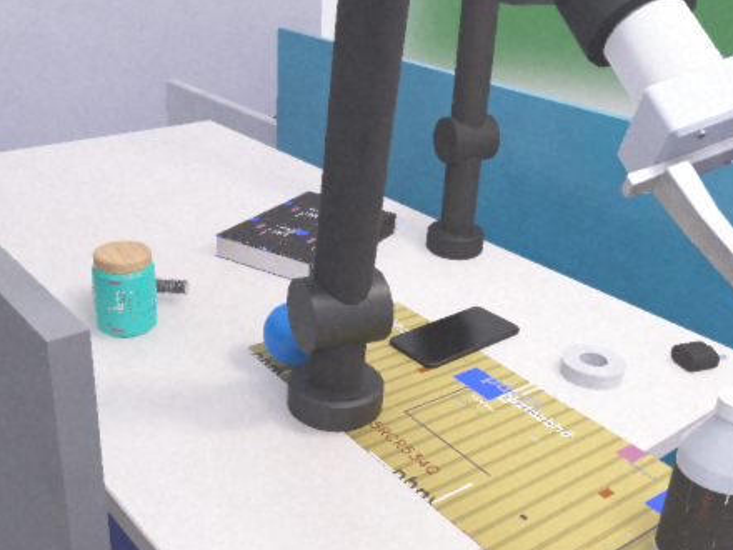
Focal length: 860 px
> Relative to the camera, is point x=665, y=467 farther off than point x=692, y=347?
No
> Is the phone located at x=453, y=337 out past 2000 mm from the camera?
No
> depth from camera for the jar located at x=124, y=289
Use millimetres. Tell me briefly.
I'd estimate 965 mm.
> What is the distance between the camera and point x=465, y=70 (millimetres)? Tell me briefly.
About 1164 mm from the camera.
